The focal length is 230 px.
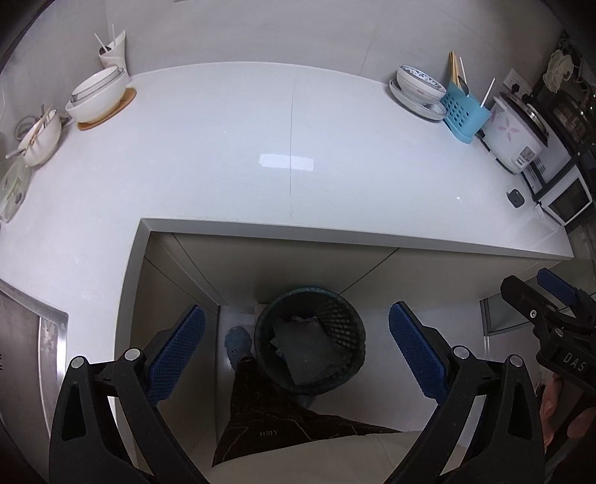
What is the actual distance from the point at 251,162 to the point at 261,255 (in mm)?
172

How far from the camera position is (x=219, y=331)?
919 millimetres

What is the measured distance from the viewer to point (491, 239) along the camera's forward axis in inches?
13.29

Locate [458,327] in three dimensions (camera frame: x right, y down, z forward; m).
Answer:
(1.033, 0.522, 1.113)

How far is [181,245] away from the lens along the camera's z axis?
37.6 cm

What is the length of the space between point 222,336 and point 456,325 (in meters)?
1.35

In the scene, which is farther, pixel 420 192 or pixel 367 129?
pixel 367 129

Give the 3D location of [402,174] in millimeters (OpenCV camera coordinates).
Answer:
(187, -125, 358)

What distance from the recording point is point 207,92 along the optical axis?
1.316 feet

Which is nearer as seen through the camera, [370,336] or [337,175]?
[337,175]

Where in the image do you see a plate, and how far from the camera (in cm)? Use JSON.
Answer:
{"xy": [413, 105], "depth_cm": 45.3}

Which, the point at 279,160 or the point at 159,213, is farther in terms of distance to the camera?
the point at 279,160

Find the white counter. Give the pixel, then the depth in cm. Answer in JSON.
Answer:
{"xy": [260, 156], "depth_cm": 32.6}

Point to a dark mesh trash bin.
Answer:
(311, 340)

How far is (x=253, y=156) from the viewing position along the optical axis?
12.78 inches

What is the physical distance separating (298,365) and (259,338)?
0.457ft

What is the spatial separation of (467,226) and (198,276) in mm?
609

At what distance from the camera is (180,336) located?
83 millimetres

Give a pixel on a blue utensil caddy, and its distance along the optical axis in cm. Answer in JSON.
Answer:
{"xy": [463, 113], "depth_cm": 42.8}

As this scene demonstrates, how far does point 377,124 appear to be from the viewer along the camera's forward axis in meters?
0.42

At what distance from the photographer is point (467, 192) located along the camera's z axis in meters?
0.38

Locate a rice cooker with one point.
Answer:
(516, 136)
